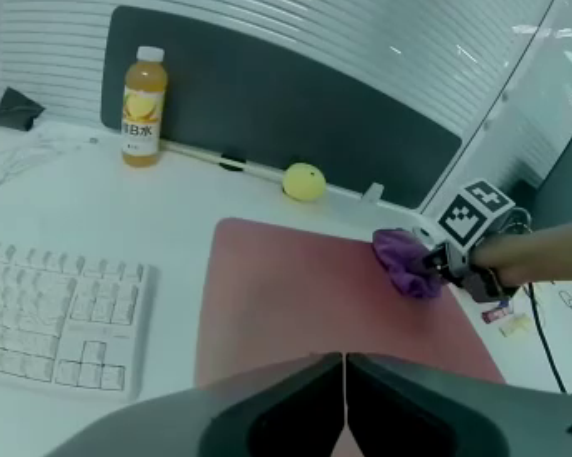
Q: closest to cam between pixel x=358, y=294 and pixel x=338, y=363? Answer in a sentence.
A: Between pixel x=358, y=294 and pixel x=338, y=363, the lens is nearest to pixel x=338, y=363.
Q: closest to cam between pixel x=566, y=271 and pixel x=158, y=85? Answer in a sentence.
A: Between pixel x=566, y=271 and pixel x=158, y=85, the lens is nearest to pixel x=566, y=271.
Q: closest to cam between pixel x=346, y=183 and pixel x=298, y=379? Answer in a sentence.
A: Between pixel x=346, y=183 and pixel x=298, y=379, the lens is nearest to pixel x=298, y=379.
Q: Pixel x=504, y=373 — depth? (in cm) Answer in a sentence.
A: Pixel x=504, y=373 appears at a camera distance of 28.0 cm.
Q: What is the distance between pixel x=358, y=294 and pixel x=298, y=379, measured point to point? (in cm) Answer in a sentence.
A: Going straight from pixel x=358, y=294 to pixel x=298, y=379 covers 29.0 cm.
